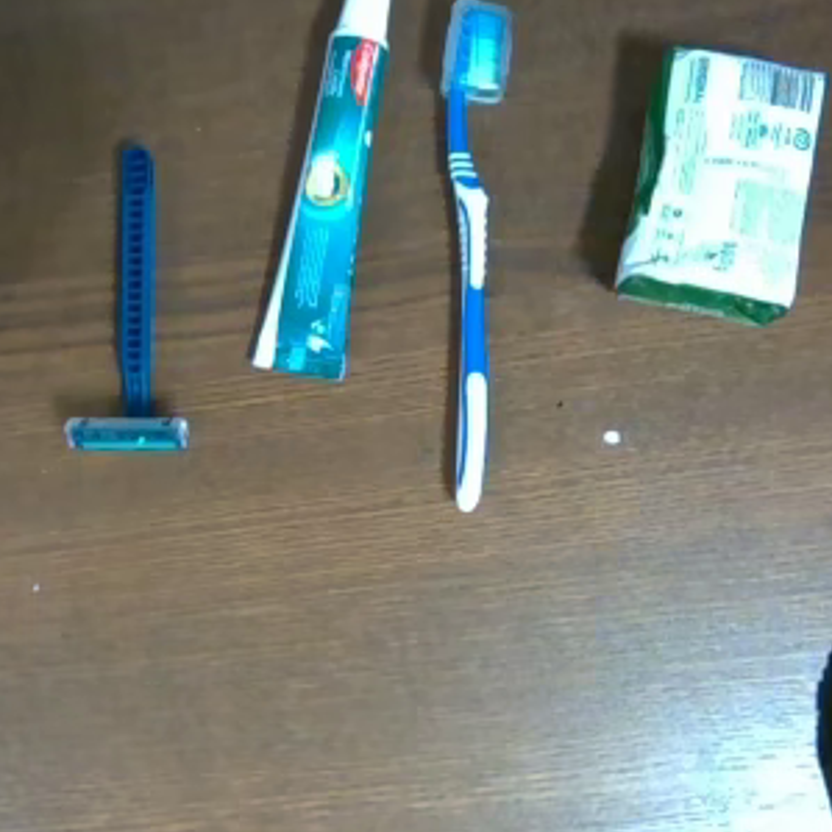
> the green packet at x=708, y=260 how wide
2 in
